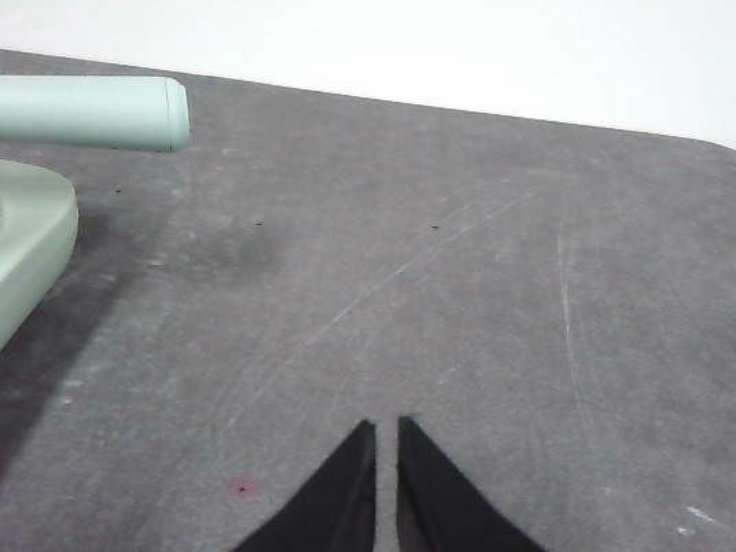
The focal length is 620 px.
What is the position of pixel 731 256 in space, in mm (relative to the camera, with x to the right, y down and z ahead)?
(282, -15, 476)

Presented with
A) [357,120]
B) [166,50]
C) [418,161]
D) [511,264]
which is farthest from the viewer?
[166,50]

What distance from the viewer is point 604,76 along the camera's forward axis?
683 mm

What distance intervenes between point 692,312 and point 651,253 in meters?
0.075

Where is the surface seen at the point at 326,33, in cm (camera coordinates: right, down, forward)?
(-4.4, -25.9, 67.1)

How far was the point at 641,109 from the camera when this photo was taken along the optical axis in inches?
27.60

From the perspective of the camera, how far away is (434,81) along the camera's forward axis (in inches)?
27.30

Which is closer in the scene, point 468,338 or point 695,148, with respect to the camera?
point 468,338

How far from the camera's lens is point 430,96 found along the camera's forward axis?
703mm

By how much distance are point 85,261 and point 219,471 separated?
6.95 inches

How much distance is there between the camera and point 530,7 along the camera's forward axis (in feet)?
2.138

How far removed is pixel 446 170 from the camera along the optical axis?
550 mm

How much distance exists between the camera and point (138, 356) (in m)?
0.304

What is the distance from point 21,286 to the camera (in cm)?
26.8

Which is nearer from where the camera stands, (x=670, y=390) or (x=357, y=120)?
(x=670, y=390)

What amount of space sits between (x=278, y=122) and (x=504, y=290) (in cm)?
30.9

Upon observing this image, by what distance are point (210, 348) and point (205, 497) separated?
9.0 centimetres

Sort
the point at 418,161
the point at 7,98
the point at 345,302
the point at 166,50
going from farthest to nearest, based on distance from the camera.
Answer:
1. the point at 166,50
2. the point at 418,161
3. the point at 345,302
4. the point at 7,98

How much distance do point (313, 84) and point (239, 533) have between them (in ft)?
1.840

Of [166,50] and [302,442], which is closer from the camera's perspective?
[302,442]

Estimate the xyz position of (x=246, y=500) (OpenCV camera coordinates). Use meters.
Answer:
(-0.048, 0.088, 0.243)

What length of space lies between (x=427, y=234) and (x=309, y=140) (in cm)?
18.2

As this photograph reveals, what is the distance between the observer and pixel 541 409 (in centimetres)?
30.5
